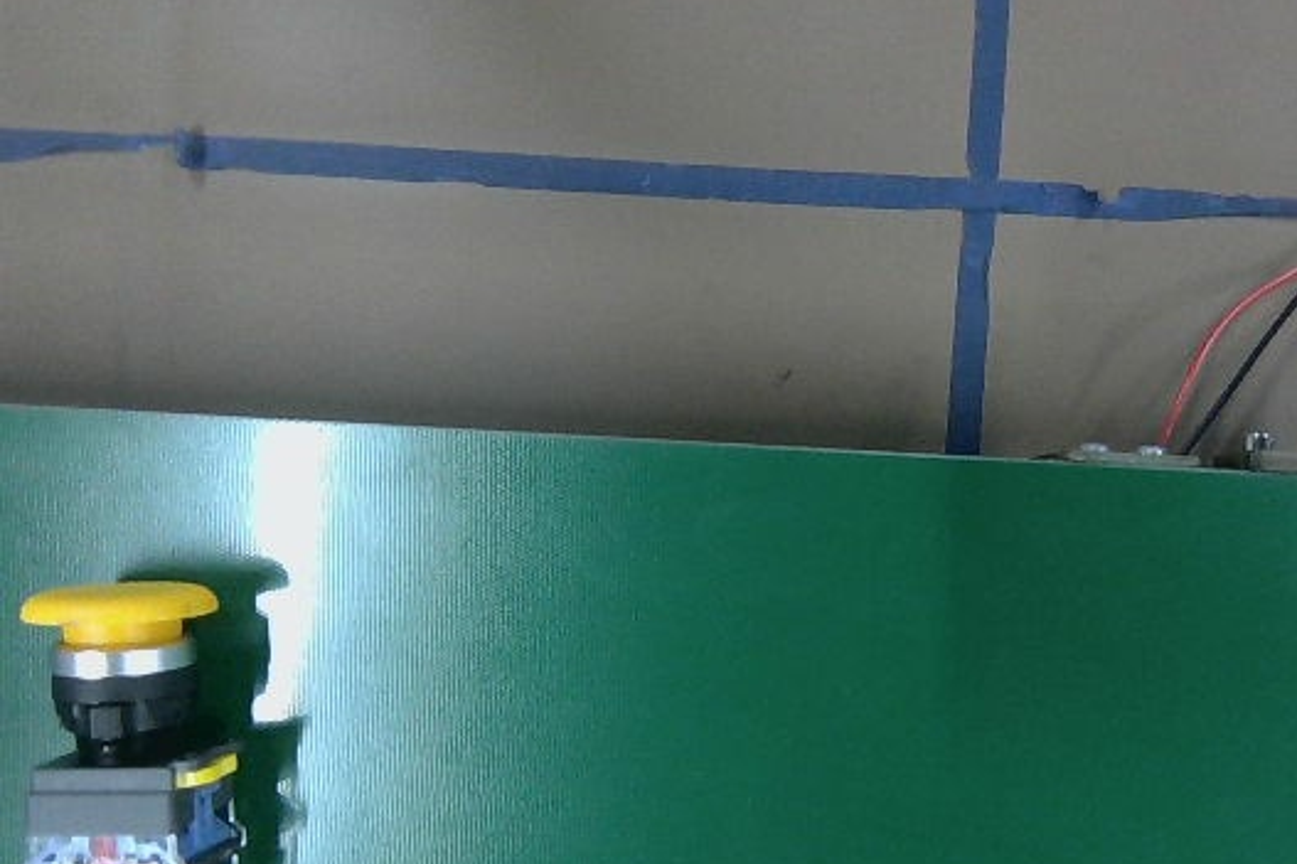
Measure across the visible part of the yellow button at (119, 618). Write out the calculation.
True size ≈ 1.5 cm
Endpoints: (119, 584), (119, 648)
Size in the image = 648 - 584 = 64 px
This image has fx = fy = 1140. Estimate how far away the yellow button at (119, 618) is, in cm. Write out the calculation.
Depth = focal length · true size / size in the image = 1140 · 1.5 / 64 = 26.7 cm
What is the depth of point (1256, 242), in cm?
34.4
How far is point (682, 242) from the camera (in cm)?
34.2
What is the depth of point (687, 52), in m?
0.340
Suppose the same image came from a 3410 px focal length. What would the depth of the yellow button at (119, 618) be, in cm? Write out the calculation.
Depth = focal length · true size / size in the image = 3410 · 1.5 / 64 = 79.9 cm
